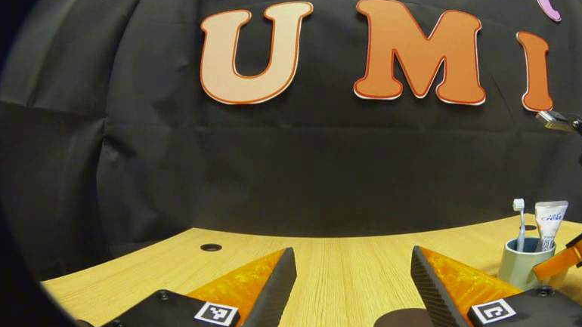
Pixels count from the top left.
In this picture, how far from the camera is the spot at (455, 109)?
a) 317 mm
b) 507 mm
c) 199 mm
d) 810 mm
b)
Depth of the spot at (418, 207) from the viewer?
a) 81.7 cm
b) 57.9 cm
b)
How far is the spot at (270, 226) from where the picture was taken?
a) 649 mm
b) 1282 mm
a)
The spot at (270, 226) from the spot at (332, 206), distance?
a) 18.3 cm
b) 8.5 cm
a)
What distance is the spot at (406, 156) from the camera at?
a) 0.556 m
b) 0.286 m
a)
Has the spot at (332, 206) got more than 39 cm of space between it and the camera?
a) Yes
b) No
a)
